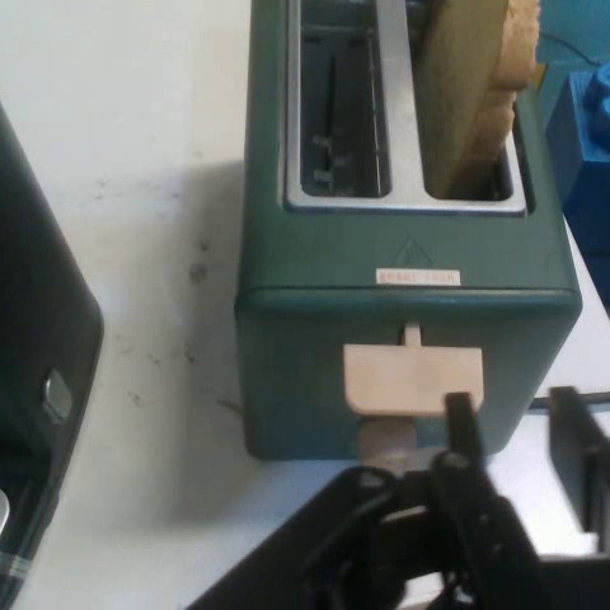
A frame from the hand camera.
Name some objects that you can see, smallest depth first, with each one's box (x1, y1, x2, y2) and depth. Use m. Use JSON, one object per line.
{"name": "green toaster", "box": [235, 0, 582, 460], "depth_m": 0.274}
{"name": "bread slice", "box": [414, 0, 540, 200], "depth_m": 0.317}

